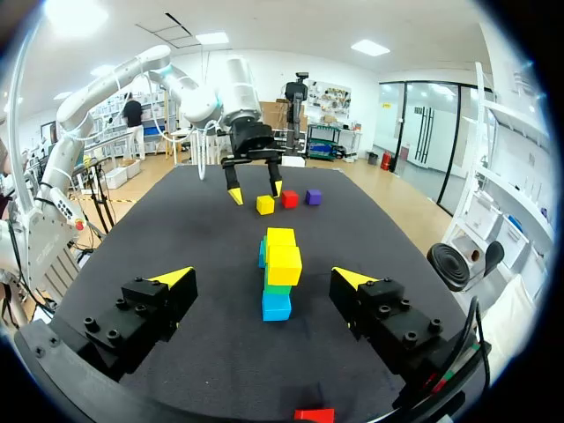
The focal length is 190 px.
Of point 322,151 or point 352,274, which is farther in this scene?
point 322,151

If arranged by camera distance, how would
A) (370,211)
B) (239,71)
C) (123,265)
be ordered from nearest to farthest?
(123,265) → (239,71) → (370,211)

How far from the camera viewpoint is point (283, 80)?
368.3 cm

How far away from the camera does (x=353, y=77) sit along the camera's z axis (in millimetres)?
3602

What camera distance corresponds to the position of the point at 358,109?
13.220ft

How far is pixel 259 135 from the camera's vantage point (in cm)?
33.9

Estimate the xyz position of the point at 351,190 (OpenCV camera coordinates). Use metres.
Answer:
(0.263, -0.047, 0.564)

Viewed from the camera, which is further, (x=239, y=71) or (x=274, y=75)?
(x=274, y=75)

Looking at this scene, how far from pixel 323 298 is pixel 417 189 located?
4035 millimetres

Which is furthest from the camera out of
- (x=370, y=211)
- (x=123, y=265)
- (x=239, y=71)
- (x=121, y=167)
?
(x=121, y=167)

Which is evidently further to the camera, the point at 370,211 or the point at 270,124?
the point at 270,124

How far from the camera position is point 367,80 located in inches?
141.90

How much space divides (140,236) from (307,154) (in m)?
4.082

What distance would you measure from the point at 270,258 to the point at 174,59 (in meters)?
5.179

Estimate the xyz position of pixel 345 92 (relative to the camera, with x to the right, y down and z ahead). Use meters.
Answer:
(1.924, -2.859, 3.828)

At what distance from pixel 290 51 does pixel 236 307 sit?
4895mm

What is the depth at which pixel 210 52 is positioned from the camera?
310.9 cm

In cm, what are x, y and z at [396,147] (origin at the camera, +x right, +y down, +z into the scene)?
(305.6, -140.3, 361.6)

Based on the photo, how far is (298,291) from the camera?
9.33 inches

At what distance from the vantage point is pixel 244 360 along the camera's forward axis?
14.4cm

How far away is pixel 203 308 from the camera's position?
7.80 inches

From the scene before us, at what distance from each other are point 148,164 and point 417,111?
19.038 feet

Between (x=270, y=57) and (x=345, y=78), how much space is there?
1.952 m
